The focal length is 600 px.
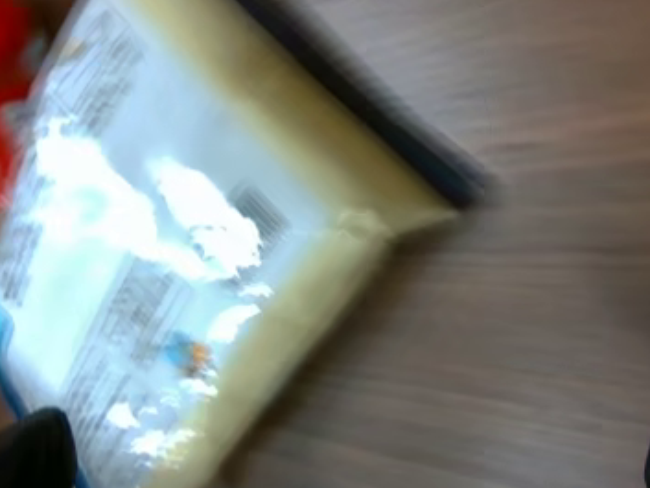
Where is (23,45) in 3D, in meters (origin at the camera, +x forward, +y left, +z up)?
(0.247, 0.123, 0.081)

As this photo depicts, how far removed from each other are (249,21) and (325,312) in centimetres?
8.1

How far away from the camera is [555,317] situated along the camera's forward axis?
13.6 cm

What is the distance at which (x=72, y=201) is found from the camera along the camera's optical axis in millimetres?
185

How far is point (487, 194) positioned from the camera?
0.140 m

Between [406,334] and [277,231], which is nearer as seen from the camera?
[277,231]

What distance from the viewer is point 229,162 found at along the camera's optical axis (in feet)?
0.490

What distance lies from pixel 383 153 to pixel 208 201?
46 millimetres

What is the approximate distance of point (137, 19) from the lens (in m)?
0.162

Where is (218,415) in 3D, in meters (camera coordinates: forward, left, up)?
(0.179, 0.031, -0.050)

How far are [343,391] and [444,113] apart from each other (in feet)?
0.313

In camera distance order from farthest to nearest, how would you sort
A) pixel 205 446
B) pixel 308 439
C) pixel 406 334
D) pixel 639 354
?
1. pixel 308 439
2. pixel 205 446
3. pixel 406 334
4. pixel 639 354

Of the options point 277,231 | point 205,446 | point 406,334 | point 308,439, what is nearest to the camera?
point 277,231

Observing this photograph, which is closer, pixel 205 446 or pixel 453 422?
pixel 453 422

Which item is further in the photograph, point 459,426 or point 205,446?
point 205,446

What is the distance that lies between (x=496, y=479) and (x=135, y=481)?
11.8 centimetres

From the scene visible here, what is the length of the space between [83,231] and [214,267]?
5.2 cm

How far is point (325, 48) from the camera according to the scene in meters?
0.161

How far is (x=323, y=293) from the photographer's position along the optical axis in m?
0.149

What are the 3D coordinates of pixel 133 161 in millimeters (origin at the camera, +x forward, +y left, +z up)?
(167, 52, 23)

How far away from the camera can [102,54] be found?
17.0cm

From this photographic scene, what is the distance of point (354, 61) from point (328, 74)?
0.033ft

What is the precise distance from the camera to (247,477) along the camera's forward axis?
243 mm
